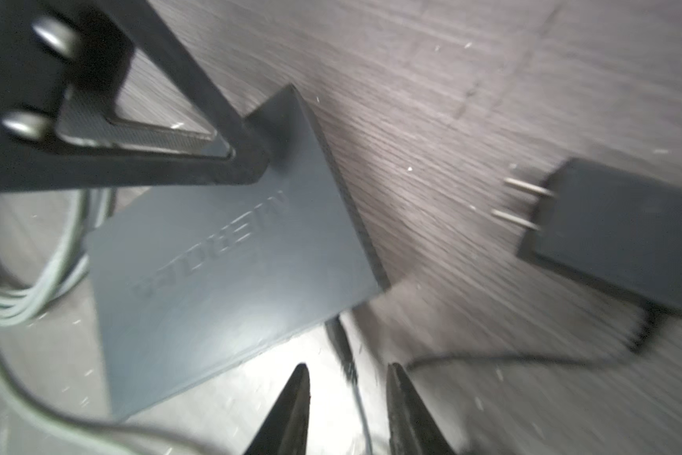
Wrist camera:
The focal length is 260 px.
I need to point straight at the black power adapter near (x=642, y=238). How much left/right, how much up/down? Right by 93mm, up by 46mm.
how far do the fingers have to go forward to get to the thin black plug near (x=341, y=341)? 30mm.
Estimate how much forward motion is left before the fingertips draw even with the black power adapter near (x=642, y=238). 10mm.
